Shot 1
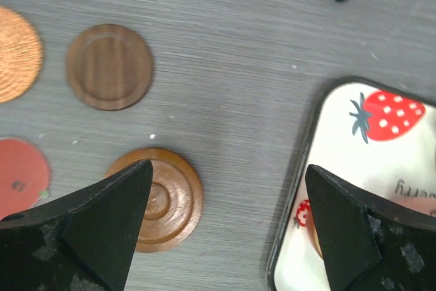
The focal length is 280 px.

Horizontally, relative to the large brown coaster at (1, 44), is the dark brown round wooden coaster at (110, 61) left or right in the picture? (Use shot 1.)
right
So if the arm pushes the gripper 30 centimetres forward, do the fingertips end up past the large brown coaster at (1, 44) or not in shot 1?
yes
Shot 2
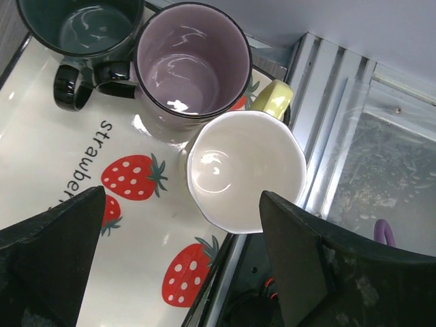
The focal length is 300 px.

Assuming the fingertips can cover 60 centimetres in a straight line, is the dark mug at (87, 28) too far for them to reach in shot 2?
no
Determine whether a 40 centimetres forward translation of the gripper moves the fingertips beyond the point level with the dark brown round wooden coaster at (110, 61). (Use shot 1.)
yes
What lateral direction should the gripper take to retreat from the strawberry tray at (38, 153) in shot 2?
right
